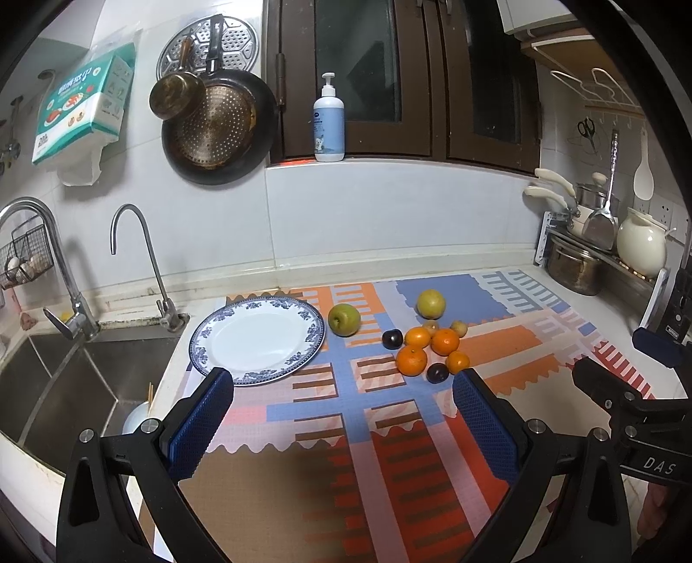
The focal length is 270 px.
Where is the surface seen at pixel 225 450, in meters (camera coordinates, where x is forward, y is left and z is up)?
(0.229, 0.126, -0.167)

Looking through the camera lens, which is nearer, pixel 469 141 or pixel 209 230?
pixel 209 230

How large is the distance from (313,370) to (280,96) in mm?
507

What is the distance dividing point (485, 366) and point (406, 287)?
0.800ft

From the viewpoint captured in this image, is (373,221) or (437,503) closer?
(437,503)

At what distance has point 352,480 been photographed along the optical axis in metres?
0.206

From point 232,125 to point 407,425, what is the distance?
50.2 cm

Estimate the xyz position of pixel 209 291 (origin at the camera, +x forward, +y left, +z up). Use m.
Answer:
(0.520, 0.283, 0.006)

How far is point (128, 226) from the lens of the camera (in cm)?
42.3

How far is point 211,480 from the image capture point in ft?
0.642

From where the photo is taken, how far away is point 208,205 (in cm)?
45.0

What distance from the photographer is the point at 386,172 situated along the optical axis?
481 mm

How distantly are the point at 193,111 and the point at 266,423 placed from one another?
0.486 meters

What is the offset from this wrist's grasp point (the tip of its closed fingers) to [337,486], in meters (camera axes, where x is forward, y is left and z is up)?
(0.070, 0.004, -0.144)

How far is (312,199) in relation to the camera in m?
0.485

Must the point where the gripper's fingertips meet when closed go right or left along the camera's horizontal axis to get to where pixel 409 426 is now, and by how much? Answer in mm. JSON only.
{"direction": "right", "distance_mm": 73}

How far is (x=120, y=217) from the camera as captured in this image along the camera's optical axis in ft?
1.341

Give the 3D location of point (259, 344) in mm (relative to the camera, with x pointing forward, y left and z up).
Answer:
(384, 126, -76)

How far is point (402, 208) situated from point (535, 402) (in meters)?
0.433

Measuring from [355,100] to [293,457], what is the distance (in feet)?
2.073

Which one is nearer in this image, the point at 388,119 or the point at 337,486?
the point at 337,486

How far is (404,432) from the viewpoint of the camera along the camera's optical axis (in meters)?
0.252

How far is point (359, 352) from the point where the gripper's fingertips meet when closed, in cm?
24.5

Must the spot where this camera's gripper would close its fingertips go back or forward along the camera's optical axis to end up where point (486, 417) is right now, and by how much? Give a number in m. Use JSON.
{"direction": "back", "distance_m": 0.055}

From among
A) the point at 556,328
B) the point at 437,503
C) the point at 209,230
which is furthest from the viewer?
the point at 209,230

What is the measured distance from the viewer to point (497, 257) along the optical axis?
60.4 centimetres

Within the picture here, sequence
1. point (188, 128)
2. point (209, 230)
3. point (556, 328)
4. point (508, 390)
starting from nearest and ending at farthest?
point (508, 390)
point (188, 128)
point (556, 328)
point (209, 230)
